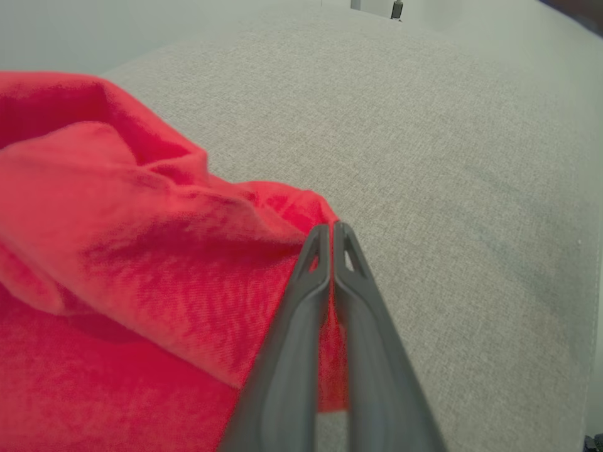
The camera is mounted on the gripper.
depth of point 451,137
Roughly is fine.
Approx. 10 inches
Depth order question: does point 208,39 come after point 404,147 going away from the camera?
Yes
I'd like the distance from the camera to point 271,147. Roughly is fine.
Approx. 9 inches
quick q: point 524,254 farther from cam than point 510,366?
Yes
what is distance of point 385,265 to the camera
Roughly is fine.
Approx. 7 inches
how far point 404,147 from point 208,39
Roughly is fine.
Approx. 11 inches
